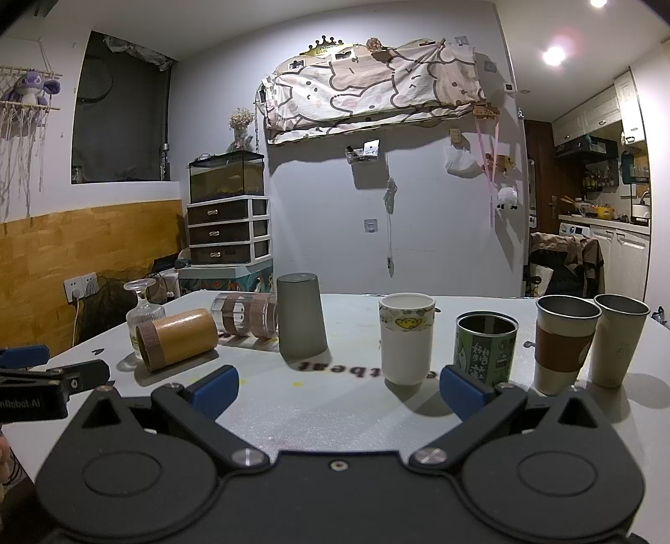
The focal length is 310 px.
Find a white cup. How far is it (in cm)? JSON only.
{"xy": [406, 339], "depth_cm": 32.6}
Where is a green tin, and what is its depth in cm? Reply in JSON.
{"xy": [486, 350], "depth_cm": 28.9}
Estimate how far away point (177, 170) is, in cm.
144.3
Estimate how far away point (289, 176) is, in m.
1.31
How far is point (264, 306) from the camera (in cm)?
47.7
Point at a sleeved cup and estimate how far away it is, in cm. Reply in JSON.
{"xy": [563, 343], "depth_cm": 26.1}
